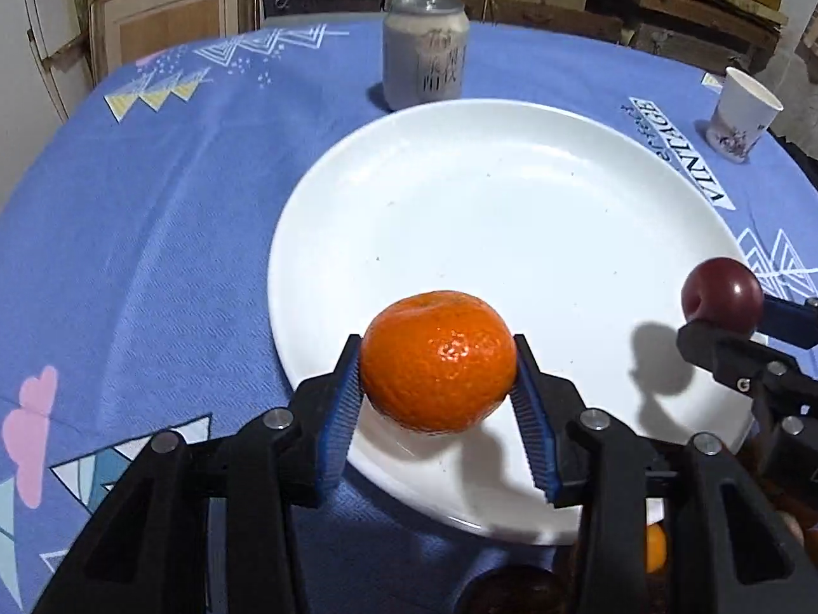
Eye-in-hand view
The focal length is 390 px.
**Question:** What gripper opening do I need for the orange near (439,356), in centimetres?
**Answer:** 4.2 centimetres

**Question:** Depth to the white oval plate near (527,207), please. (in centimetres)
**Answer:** 23.1 centimetres

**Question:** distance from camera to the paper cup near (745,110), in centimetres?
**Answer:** 26.8 centimetres

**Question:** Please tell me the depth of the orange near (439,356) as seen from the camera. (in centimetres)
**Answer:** 9.4 centimetres

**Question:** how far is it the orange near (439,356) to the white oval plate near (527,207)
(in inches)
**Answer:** 6.2 inches

